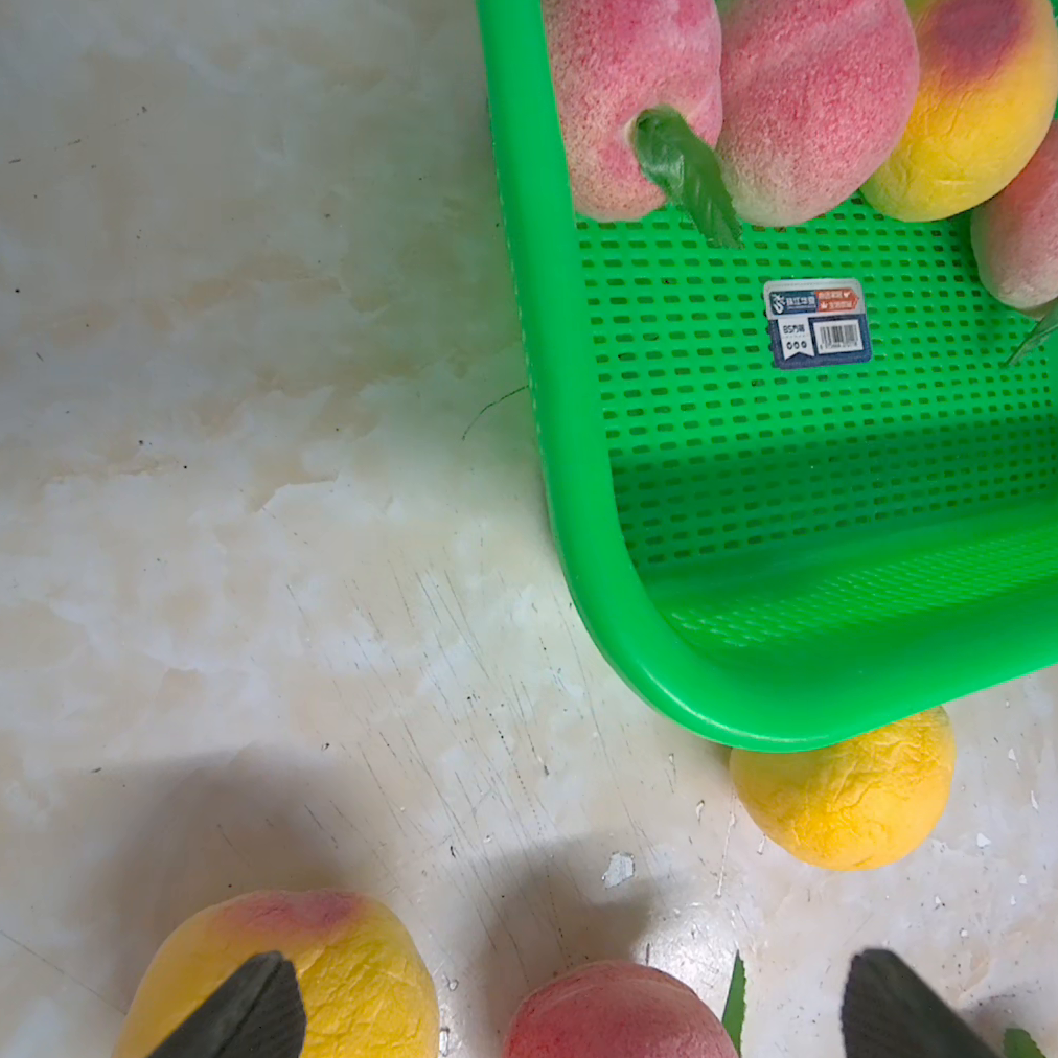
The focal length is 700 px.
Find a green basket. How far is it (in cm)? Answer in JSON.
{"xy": [844, 543], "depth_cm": 29.8}
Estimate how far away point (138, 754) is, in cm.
20.2
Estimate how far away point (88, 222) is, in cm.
20.0
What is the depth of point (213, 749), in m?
0.210
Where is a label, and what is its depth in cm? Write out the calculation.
Position in the image: (817, 313)
Endpoints: (814, 279), (822, 366)
Size in pixels = sqrt((822 - 814)^2 + (366 - 279)^2) = 87 px
Real size: about 3.5 cm
Depth = focal length * real size / size in pixels = 700 * 3.5 / 87 = 28.2 cm
